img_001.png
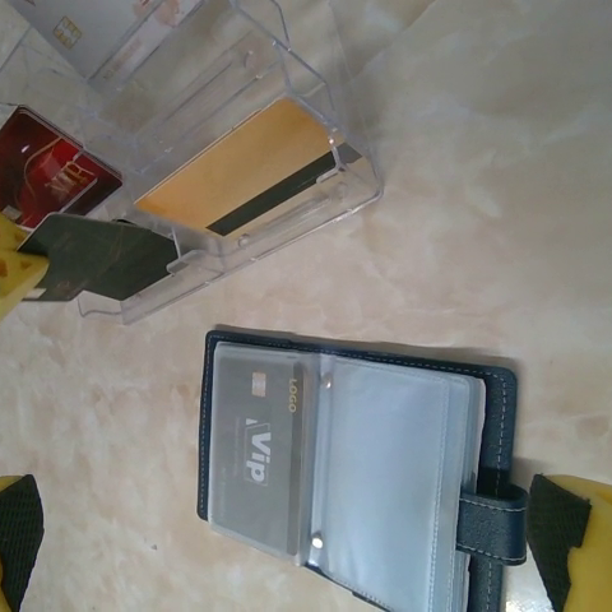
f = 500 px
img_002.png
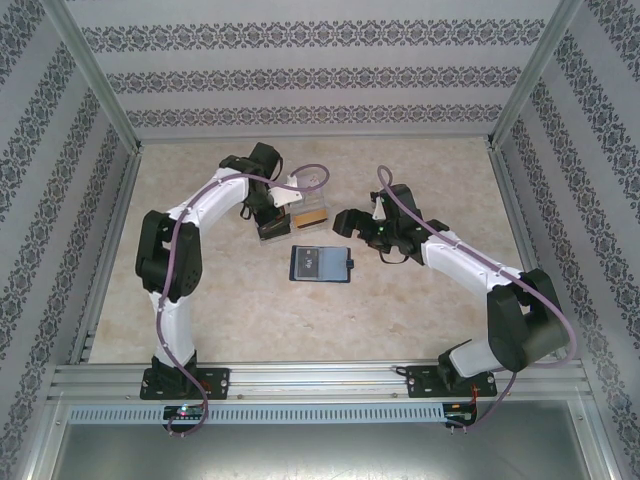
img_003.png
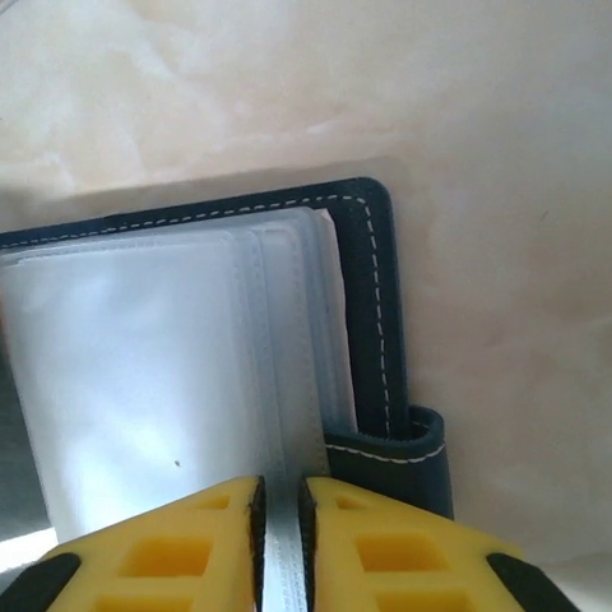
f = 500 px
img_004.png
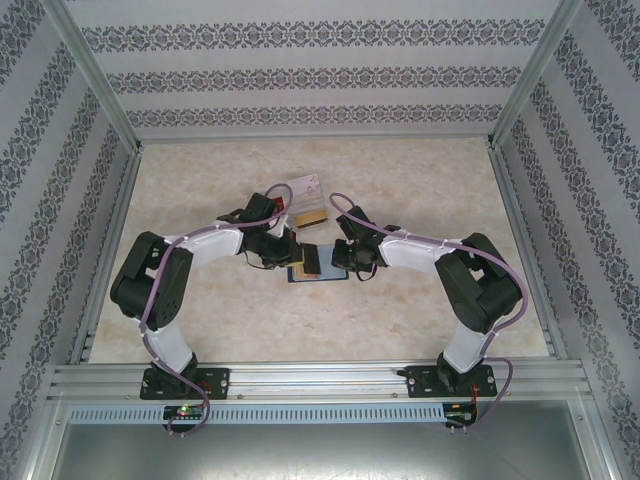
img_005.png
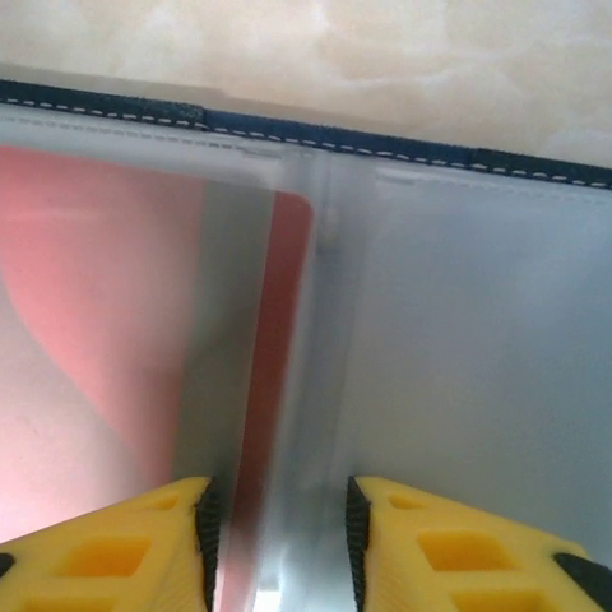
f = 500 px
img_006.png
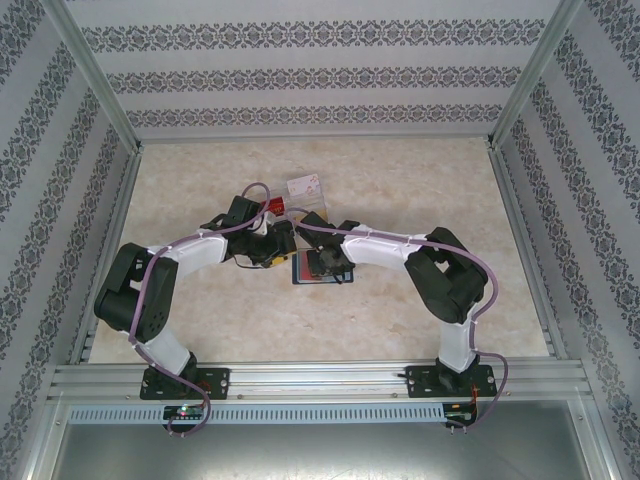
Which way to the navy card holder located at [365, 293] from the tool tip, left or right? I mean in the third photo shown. right
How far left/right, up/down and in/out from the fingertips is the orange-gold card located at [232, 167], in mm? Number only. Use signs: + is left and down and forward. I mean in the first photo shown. [21, -35, 147]
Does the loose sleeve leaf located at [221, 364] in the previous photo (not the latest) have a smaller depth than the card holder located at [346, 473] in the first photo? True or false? true
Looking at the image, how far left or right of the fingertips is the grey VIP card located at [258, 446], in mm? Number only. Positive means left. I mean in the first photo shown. 11
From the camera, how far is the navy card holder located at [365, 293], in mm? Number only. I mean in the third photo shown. 85
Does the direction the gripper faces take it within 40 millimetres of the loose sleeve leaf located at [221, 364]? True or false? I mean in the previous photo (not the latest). true
